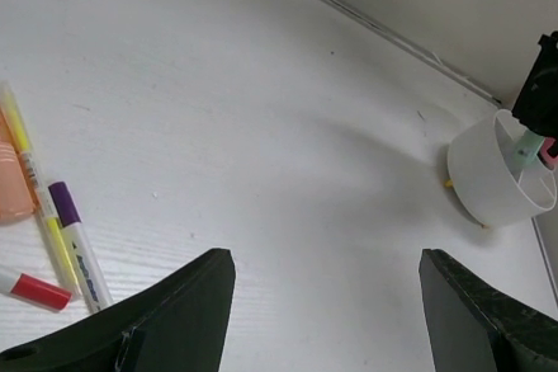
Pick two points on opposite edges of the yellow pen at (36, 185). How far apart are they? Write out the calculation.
Physical span ≈ 14.8 cm
Opposite edges: (0, 83), (74, 292)
Span in pixels = sqrt((74 - 0)^2 + (292 - 83)^2) = 222 px
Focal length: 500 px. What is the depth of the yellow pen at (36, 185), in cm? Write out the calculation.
Distance from the camera = focal length * physical span / span in pixels = 500 * 14.8 / 222 = 33.3 cm
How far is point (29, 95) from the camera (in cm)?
33.9
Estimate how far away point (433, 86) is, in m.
0.776
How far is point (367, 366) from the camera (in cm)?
45.7
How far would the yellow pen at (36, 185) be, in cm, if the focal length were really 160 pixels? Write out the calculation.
Distance from the camera = focal length * physical span / span in pixels = 160 * 14.8 / 222 = 10.7 cm
